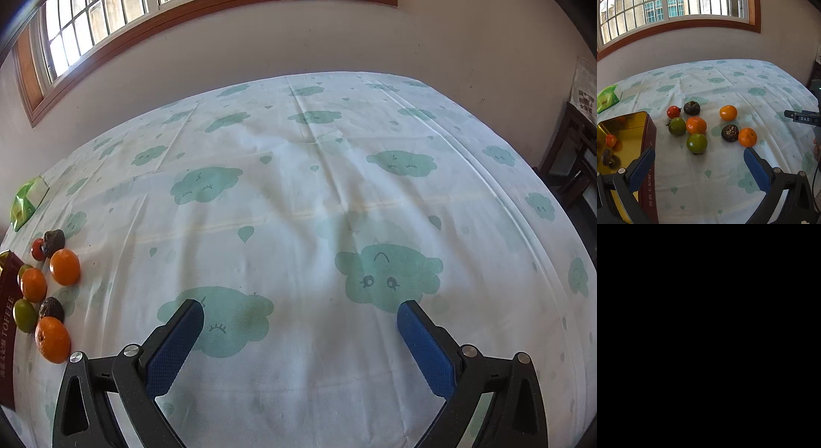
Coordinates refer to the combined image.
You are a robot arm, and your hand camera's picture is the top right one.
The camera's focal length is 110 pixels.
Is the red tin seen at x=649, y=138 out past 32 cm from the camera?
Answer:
No
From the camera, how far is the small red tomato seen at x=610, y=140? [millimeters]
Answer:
162 mm
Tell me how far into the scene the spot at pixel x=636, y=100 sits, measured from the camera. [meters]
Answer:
0.306 m
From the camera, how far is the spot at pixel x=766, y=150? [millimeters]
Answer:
181 mm
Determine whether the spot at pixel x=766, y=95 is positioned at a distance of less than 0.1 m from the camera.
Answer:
No
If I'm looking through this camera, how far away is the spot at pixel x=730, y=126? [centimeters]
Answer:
20.1 cm
